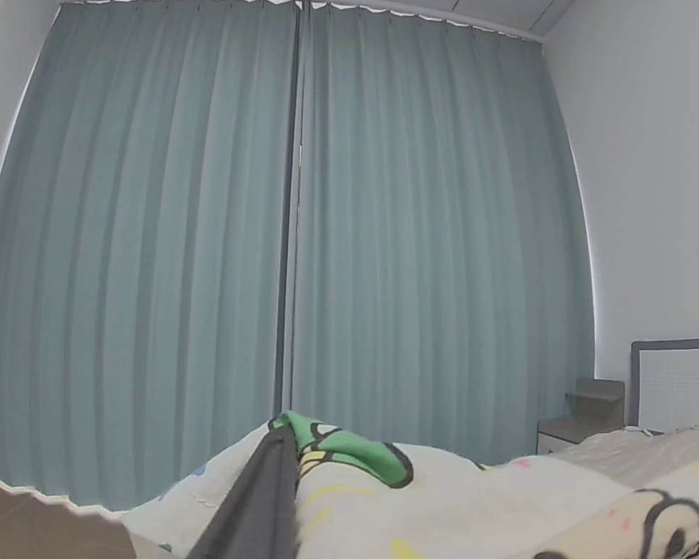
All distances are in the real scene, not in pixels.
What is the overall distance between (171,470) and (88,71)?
6.976 feet

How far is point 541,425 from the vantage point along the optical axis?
1.873 meters

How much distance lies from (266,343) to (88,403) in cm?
87.3

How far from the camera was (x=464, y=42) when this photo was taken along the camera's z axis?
6.815 feet

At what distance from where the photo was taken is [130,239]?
1.506 m

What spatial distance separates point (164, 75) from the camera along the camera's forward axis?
1.631 metres

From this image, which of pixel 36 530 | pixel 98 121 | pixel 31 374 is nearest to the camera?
pixel 36 530

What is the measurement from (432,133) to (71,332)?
2.075 meters

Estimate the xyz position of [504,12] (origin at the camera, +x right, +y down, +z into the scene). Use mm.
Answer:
(1087, -1713, 1998)

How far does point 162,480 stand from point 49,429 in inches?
23.27

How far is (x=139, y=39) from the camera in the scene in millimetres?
1631

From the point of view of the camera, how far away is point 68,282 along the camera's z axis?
4.667 ft

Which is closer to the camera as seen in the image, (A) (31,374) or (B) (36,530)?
(B) (36,530)

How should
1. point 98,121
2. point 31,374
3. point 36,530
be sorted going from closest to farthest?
point 36,530 → point 31,374 → point 98,121

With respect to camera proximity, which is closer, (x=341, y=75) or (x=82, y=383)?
(x=82, y=383)

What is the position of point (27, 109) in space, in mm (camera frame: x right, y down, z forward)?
(-1775, -916, 1441)

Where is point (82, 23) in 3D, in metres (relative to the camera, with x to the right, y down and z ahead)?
(-1.611, -1.560, 1.567)

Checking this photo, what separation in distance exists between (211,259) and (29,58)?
1.682 m

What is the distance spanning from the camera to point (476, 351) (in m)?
1.772

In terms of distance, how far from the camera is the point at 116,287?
1.471 m

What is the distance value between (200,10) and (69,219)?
144.7 centimetres

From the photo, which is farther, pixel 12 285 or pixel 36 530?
pixel 12 285

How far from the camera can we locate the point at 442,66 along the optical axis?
78.72 inches
